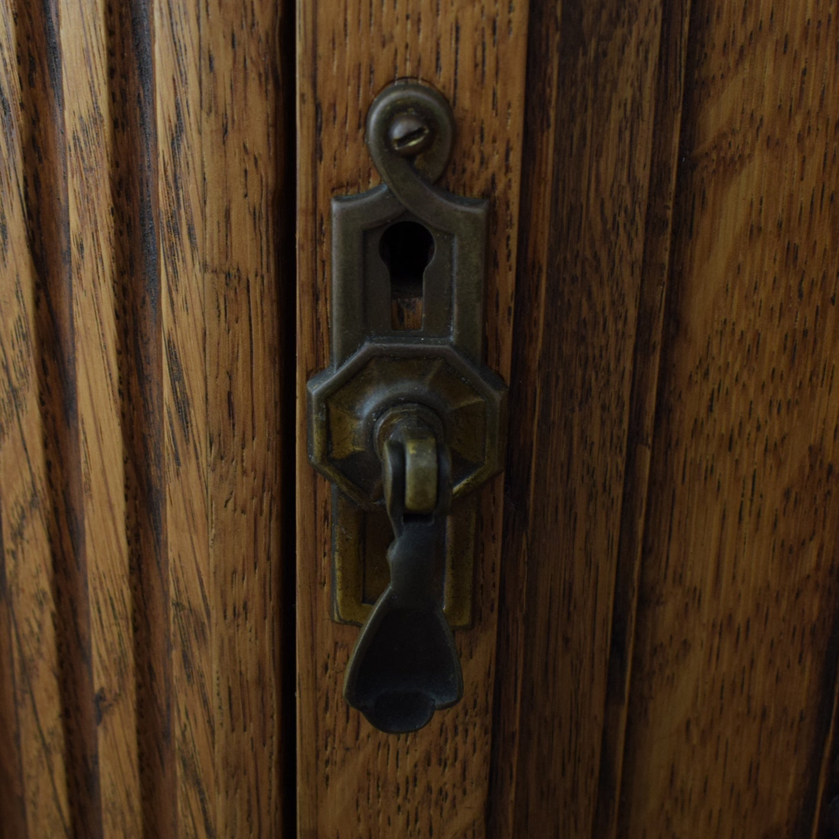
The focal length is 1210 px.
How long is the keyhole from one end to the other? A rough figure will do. Roughly 19 millimeters
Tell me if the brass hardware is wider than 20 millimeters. Yes
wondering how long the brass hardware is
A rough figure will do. Roughly 113 millimeters
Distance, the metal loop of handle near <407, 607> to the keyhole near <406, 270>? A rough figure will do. Roughly 60 millimeters
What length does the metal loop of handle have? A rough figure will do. Roughly 55 millimeters
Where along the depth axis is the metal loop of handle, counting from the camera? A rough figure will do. Roughly 206 millimeters
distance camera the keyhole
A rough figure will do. Roughly 218 millimeters
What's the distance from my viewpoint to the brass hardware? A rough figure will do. Roughly 213 millimeters
